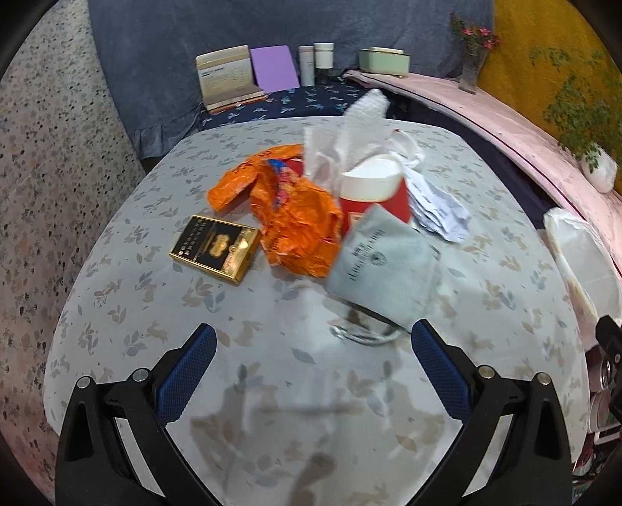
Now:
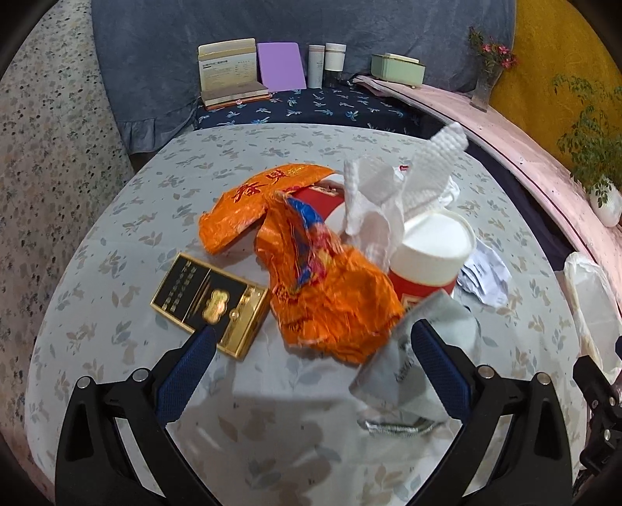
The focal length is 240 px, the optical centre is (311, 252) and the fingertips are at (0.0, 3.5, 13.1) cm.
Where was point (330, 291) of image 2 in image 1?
[294, 210]
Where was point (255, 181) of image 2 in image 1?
[250, 159]
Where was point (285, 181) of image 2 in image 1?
[271, 156]
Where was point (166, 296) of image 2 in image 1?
[182, 245]
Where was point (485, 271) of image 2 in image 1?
[446, 213]
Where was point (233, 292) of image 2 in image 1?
[232, 234]
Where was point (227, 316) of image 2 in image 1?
[227, 250]
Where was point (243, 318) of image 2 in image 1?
[239, 251]
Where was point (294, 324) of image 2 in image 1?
[273, 242]
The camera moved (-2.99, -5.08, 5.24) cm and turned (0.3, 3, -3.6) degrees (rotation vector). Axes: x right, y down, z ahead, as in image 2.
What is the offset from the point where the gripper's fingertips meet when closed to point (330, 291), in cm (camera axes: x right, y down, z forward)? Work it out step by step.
Match in image 1: (294, 210)
Lens distortion: small
Corrected for the turn = (294, 210) rotated by (-0.3, -3, 3.6) degrees = (284, 210)
Parallax in y = 210 - 291 = -81 px
Pixels from centre = 210 - 252 = -42 px
Depth = (focal length × move down - pixels from centre × move ahead) / parallax = (240 × (-5.08) - (-42) × 5.24) / (-81) = (-1219.2 - (-220.08)) / (-81) = -999.12 / (-81) = 12.3 cm
Right of the camera = (x - centre x) × depth / focal length = (330 - 311) × 12.3 / 240 = 1.0 cm
Down from the camera = (y - centre y) × depth / focal length = (291 - 252) × 12.3 / 240 = 2.0 cm
From the fingertips = (right, down, depth) - fingertips = (1.0, 2.0, 12.3) - (0.0, 3.5, 13.1) = (1.0, -1.5, -0.8) cm
Would closing now pinch that exact spot? maybe
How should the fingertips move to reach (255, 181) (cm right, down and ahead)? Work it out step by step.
Match in image 1: (250, 159)
Lens distortion: too large to triangulate
Depth ≈ 22.1 cm
Right of the camera ≈ -5.4 cm
Down from the camera ≈ -7.0 cm
From the fingertips = (right, down, depth) - fingertips = (-5.4, -7.0, 22.1) - (0.0, 3.5, 13.1) = (-5.4, -10.5, 9.0) cm
Would closing now pinch that exact spot? no
